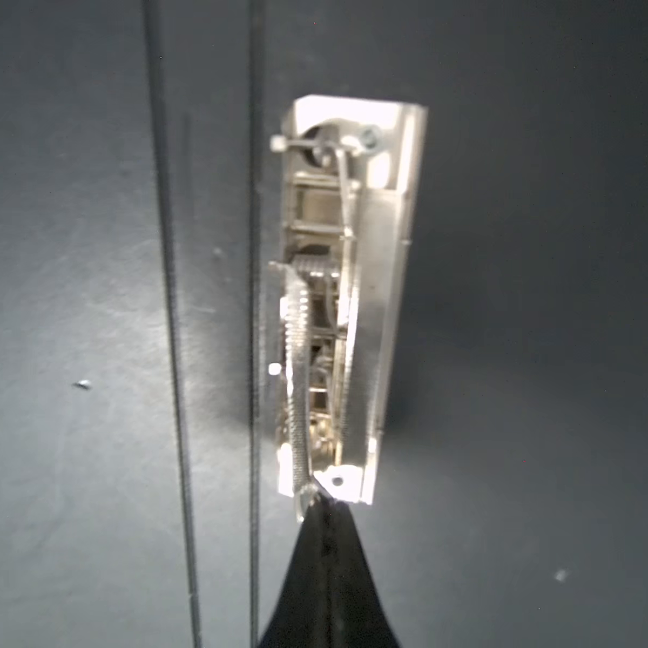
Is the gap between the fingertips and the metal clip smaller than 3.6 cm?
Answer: no
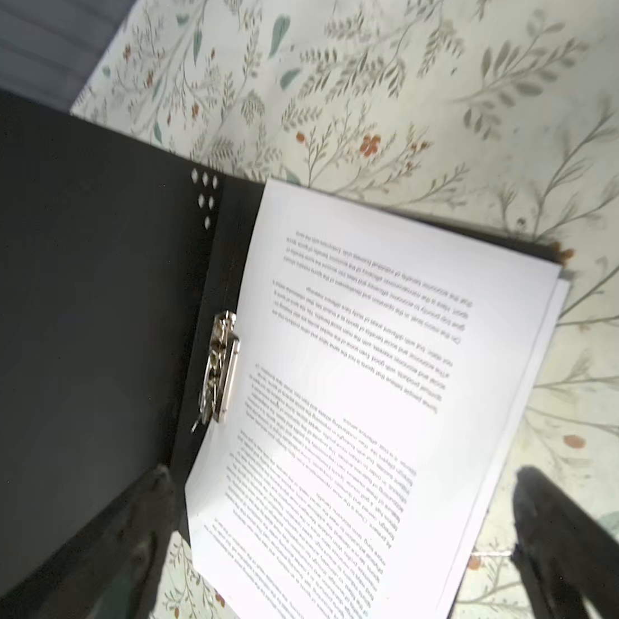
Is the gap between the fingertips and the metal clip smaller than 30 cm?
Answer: yes
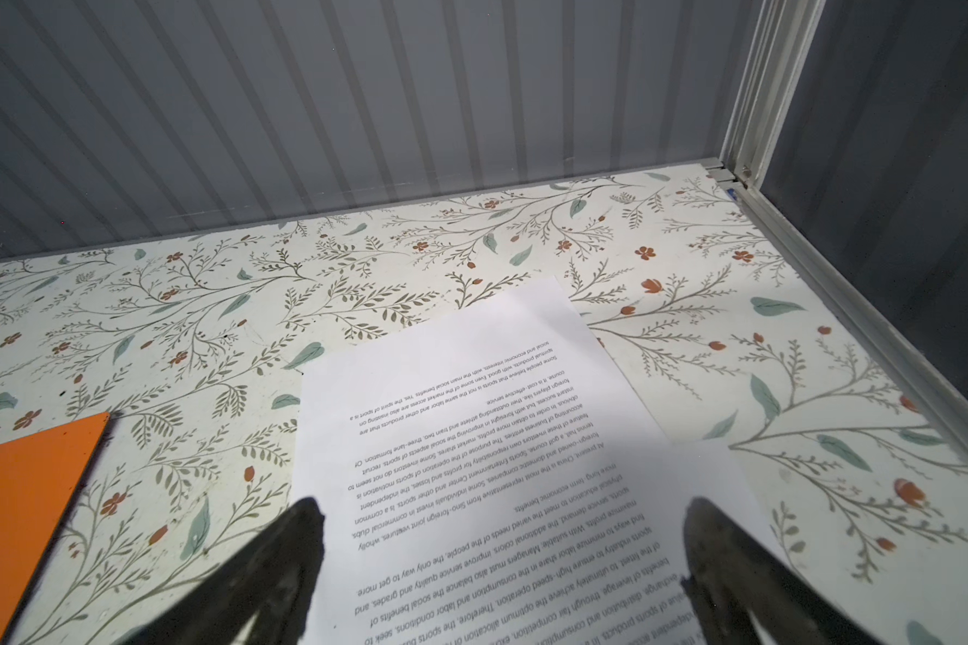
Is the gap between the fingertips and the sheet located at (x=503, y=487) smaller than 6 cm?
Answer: no
